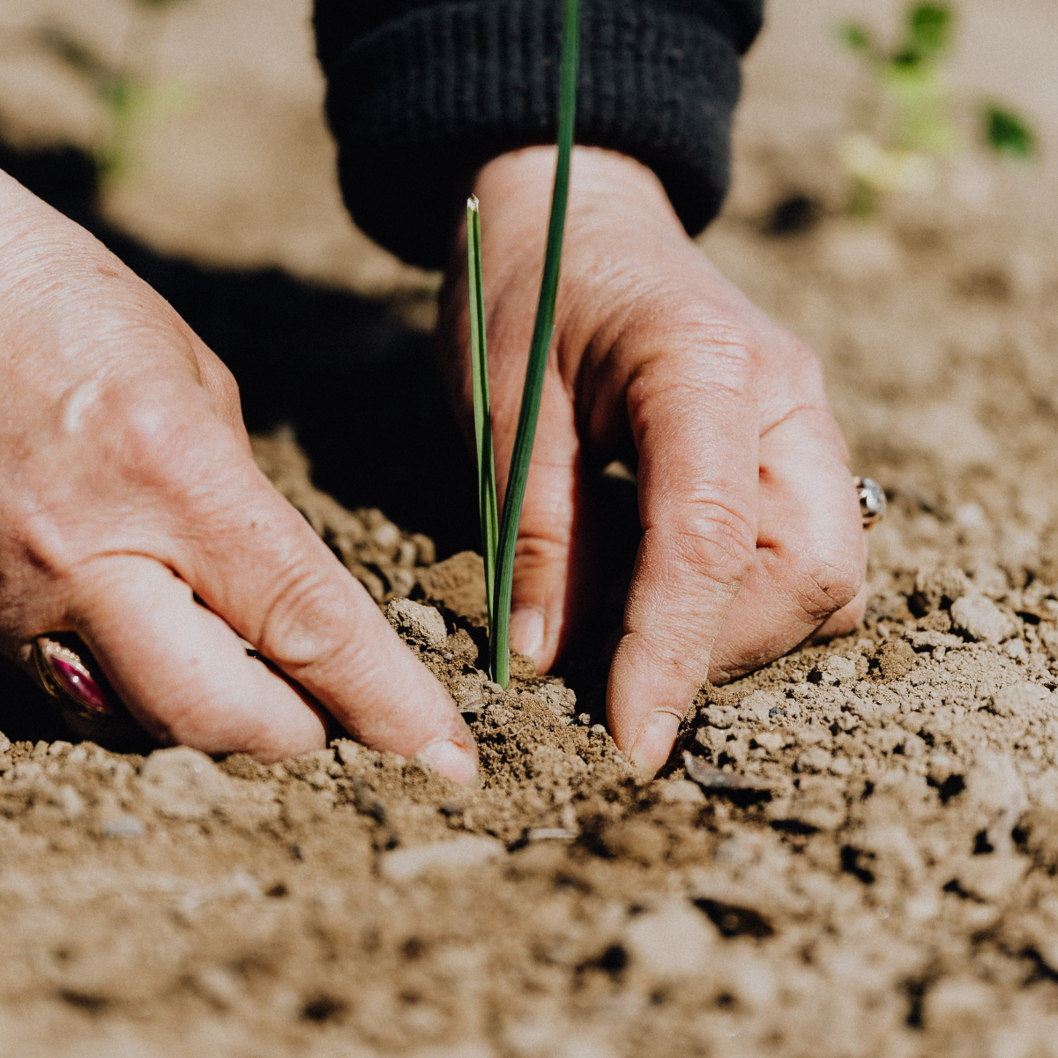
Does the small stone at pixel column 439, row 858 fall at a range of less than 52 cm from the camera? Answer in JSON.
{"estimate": true}

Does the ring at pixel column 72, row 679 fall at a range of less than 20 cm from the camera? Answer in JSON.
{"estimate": false}

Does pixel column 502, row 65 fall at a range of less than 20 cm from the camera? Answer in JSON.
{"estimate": false}

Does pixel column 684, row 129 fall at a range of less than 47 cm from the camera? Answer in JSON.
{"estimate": true}

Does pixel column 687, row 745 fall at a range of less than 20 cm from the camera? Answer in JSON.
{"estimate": false}

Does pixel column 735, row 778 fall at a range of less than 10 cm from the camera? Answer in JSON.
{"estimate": false}

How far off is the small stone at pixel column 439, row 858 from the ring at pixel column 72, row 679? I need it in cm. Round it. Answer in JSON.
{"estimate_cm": 7}

